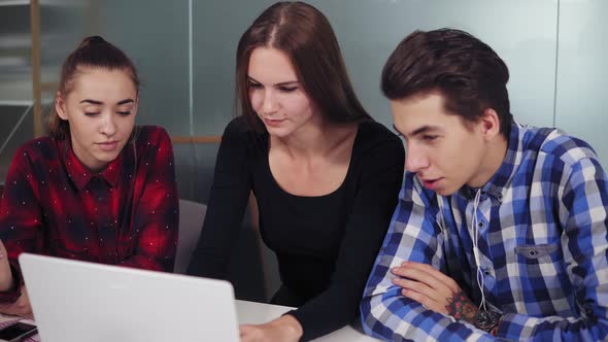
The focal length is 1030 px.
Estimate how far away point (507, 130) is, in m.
1.480
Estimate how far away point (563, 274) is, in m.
1.446
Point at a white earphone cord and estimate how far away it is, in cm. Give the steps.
Position in the image: (477, 249)
Edges: (477, 190), (480, 308)
Apparent span = √((480 − 477)² + (308 − 190)²) = 118 px
Physical span ≈ 17.5 cm
Depth = focal length × physical span ÷ apparent span = 1030 × 17.5 ÷ 118 = 152.8 cm
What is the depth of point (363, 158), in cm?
168.9
